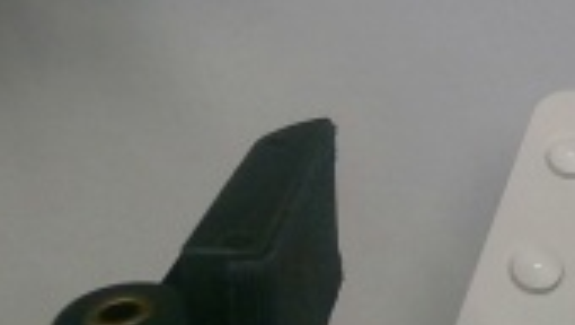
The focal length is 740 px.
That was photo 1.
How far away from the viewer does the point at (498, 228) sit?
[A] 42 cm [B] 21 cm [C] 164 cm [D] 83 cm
B
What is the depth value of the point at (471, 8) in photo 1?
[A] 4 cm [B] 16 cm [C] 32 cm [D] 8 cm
C
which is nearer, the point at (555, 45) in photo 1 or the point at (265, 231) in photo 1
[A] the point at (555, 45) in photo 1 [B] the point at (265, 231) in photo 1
B
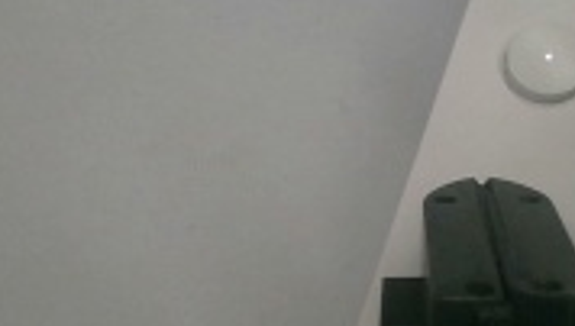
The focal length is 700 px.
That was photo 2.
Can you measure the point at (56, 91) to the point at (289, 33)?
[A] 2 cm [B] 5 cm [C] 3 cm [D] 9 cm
B
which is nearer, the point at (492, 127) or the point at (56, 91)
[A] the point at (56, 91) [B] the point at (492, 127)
B
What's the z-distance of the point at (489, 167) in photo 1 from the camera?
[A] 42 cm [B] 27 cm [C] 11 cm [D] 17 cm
B
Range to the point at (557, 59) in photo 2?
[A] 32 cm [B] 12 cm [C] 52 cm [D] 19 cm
B
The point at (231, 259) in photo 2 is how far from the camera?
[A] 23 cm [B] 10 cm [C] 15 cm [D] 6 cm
C
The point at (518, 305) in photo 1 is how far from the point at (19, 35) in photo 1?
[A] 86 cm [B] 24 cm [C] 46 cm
B
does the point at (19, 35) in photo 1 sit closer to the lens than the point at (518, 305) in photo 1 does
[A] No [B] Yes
A
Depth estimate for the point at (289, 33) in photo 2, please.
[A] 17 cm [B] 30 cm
A
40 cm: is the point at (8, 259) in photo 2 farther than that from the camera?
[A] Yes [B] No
B
